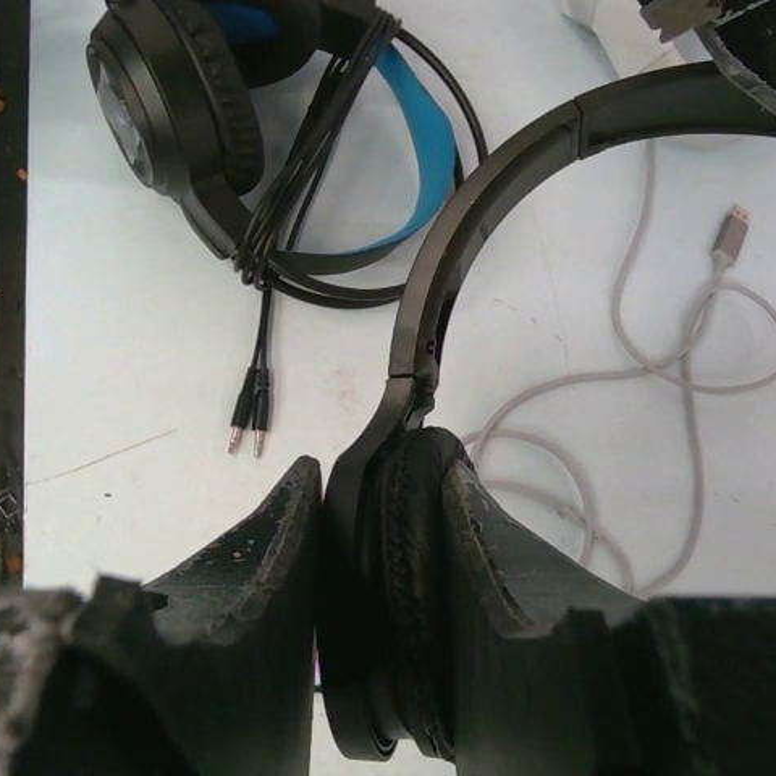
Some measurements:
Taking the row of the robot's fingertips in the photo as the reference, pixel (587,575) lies below it.
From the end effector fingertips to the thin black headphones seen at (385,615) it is 4 centimetres.
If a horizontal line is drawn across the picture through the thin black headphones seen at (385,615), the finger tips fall above it.
